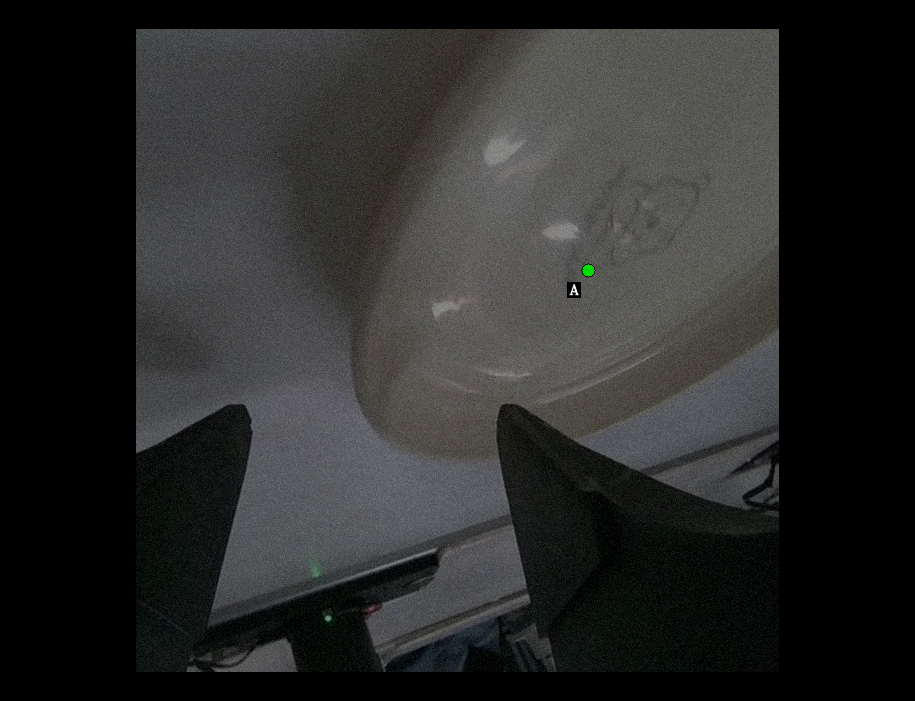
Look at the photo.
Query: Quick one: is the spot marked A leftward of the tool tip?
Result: No
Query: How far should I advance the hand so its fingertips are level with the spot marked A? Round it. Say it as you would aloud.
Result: Five centimetres
